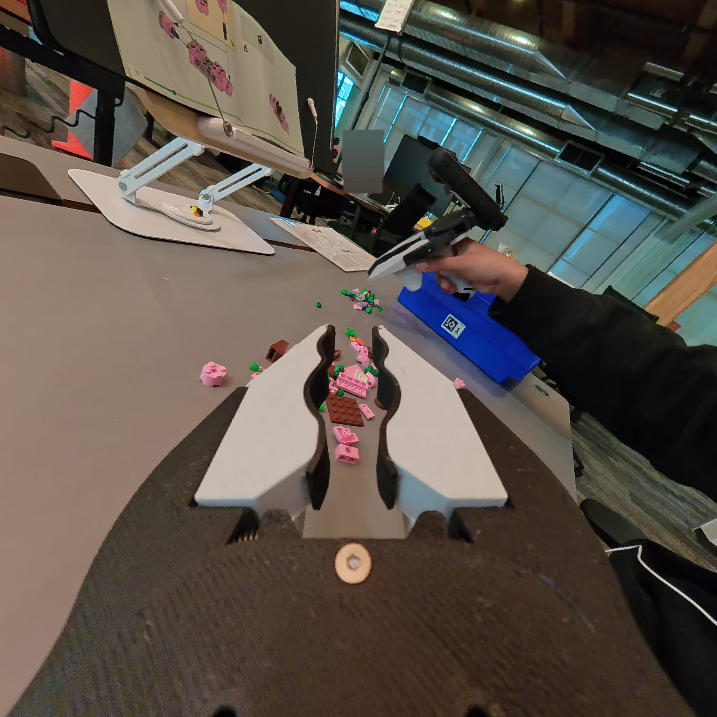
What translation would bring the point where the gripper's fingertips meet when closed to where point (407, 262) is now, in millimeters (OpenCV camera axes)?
(66, -117, 257)

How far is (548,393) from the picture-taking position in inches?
25.80

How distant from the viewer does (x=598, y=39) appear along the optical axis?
3.371m

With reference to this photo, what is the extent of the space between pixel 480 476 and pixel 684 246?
7.293 meters

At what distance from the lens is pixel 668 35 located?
2.822 meters

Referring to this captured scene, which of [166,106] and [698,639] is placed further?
[166,106]

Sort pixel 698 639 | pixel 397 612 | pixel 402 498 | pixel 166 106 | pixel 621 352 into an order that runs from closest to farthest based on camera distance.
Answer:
pixel 397 612, pixel 402 498, pixel 698 639, pixel 166 106, pixel 621 352

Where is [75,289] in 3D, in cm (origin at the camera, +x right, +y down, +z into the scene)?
(-21.7, -5.3, 23.1)

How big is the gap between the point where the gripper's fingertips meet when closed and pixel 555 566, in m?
0.117

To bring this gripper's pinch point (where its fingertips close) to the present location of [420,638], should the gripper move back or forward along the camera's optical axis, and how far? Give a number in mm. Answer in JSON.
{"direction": "back", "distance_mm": 110}

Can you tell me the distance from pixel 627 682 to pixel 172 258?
1.352ft

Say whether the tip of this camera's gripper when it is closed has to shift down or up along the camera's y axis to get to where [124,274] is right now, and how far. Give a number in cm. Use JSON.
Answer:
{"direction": "up", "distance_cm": 6.2}

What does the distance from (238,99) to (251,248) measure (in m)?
0.188

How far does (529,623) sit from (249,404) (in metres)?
0.077

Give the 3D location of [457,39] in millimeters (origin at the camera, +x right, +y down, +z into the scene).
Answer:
(1369, -4400, 4153)

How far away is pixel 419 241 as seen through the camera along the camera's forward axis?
1.453ft

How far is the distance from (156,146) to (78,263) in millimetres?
4433

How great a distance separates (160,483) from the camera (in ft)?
0.218

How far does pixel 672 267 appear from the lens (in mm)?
4973

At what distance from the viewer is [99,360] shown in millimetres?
194

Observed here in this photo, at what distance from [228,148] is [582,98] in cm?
543.1

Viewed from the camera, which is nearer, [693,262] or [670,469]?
[670,469]

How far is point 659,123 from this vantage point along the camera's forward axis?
3.384m

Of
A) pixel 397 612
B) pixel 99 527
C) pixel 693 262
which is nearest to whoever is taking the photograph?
pixel 397 612

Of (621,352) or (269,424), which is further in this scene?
(621,352)

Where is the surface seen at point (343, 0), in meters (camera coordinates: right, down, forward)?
(-0.240, -5.671, 4.766)

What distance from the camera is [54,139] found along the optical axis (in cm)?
217.6
